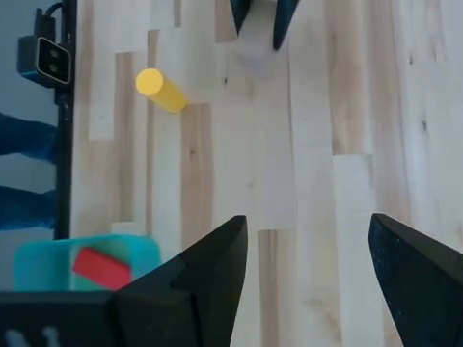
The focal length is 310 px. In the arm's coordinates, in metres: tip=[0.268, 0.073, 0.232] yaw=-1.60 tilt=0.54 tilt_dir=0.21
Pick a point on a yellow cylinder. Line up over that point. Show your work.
Yellow cylinder: at (154, 86)
Going straight down, the gripper lands at: (318, 229)
Error right in the image ~ -0.161 m
Error up in the image ~ 0.144 m
Image right, in the arm's axes = (cos(yaw), sin(yaw)) = (cos(-1.60), sin(-1.60)) = (-0.029, -1.000)
Image up, in the arm's axes = (-sin(yaw), cos(yaw)) = (1.000, -0.029)
Move = error right * image right + error up * image up = -0.161 * (-0.029, -1.000) + 0.144 * (1.000, -0.029) = (0.149, 0.157) m
Goal = tip + move = (0.268, 0.073) + (0.149, 0.157) = (0.417, 0.230) m
Length of the move = sqrt(0.149**2 + 0.157**2) = 0.216 m
Lined up before moving (within 0.02 m)? 0.216 >= 0.02, so no
